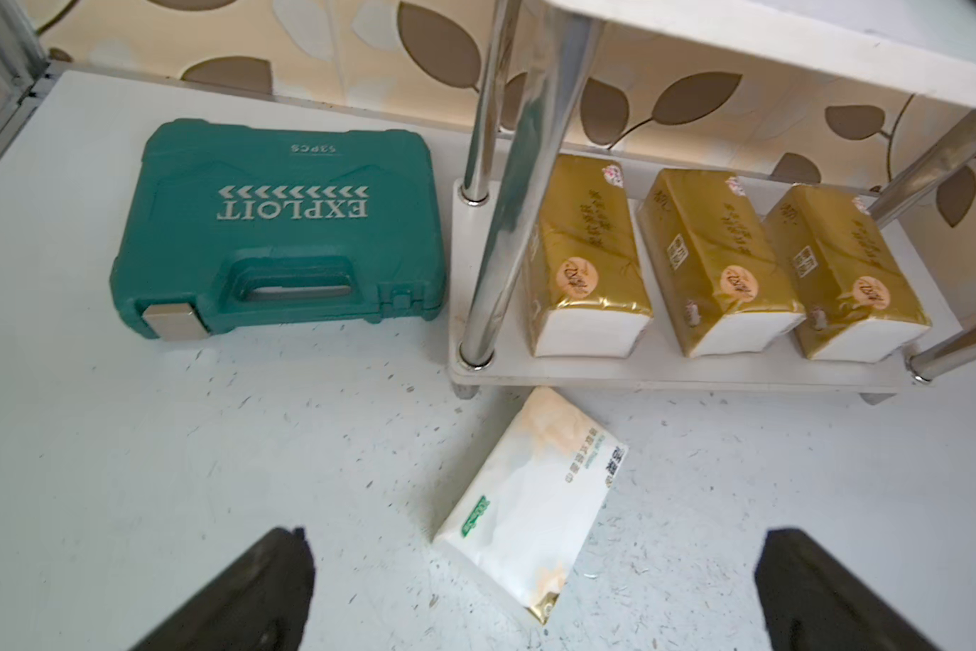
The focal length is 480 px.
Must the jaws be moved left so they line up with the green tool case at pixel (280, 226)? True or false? true
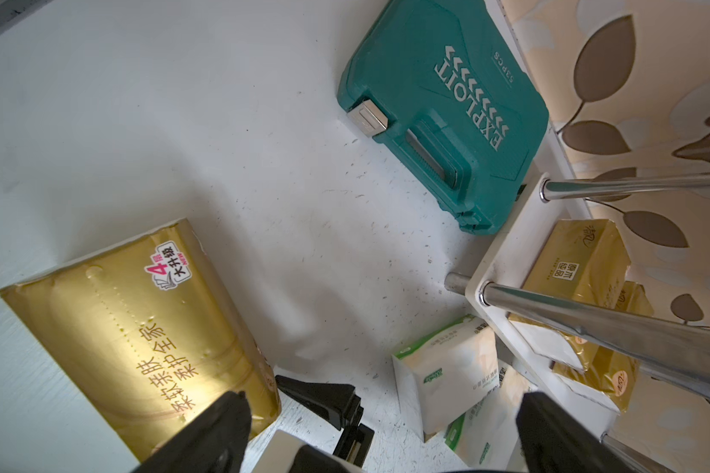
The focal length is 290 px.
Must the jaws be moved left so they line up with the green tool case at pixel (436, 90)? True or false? false
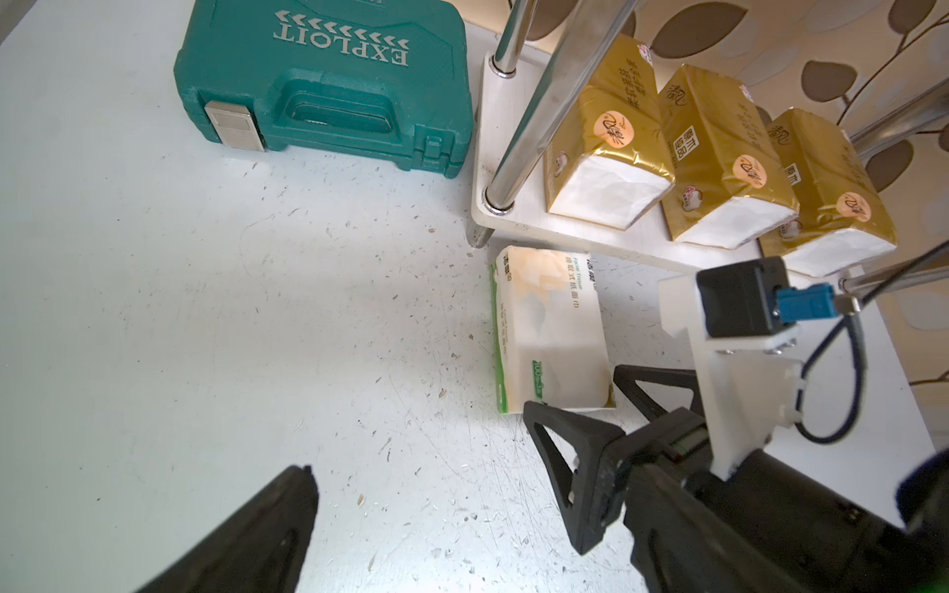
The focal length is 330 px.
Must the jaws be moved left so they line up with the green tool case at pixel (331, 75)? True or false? true
